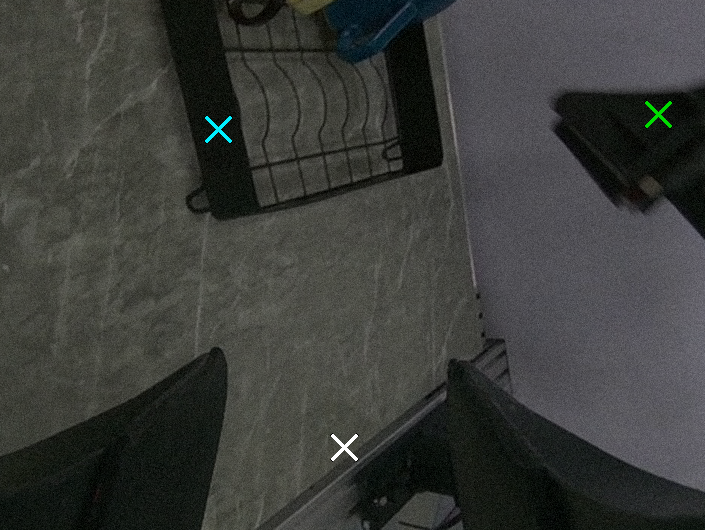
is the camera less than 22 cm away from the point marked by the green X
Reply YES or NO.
NO.

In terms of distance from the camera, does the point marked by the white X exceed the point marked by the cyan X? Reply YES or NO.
YES.

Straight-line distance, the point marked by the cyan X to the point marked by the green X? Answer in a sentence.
The distance is about 28.9 cm.

